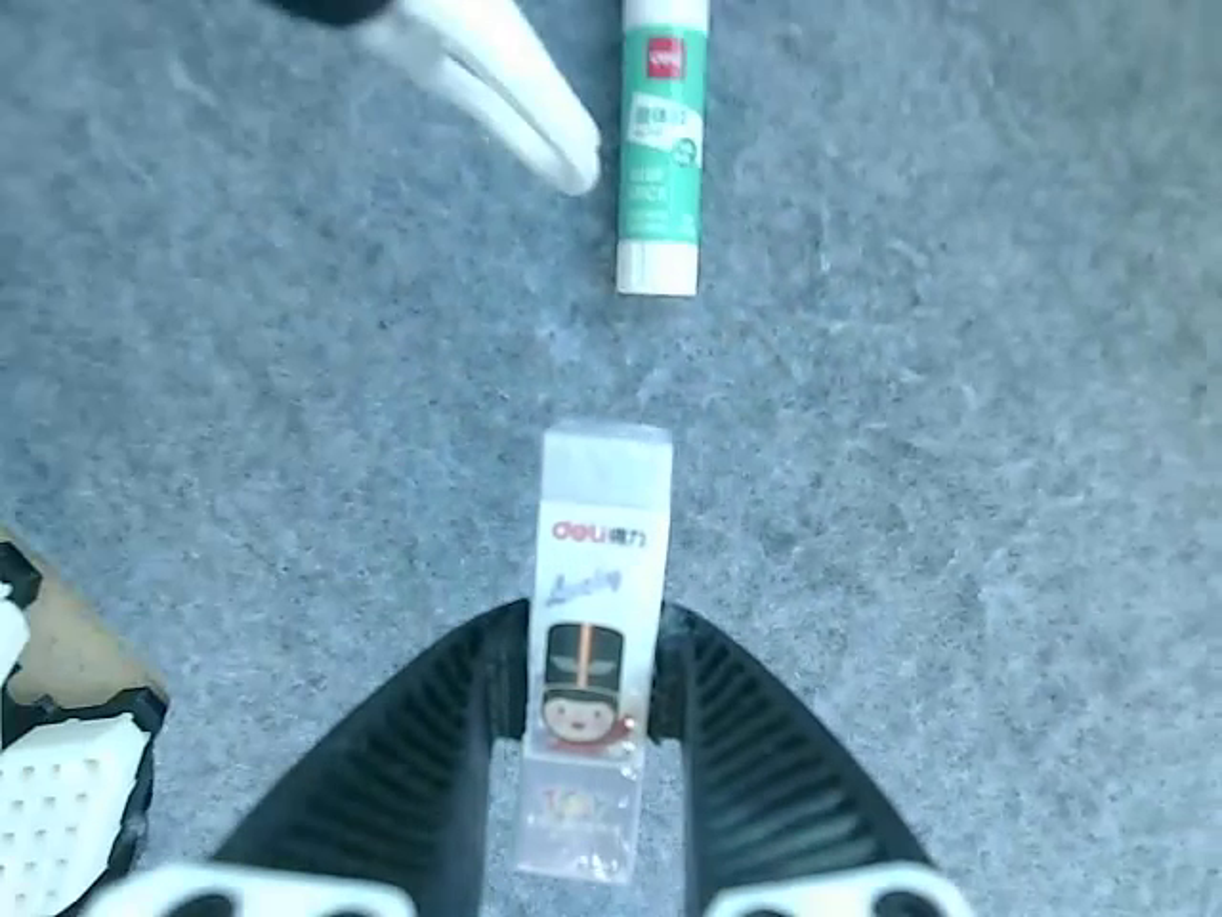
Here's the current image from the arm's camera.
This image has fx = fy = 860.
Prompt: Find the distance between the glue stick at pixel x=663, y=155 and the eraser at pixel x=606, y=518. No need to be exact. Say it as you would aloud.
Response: twelve centimetres

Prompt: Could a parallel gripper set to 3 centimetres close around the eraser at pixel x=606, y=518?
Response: yes

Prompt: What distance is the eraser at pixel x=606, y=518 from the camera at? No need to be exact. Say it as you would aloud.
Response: twelve centimetres

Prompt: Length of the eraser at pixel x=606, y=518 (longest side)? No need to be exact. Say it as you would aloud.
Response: seven centimetres

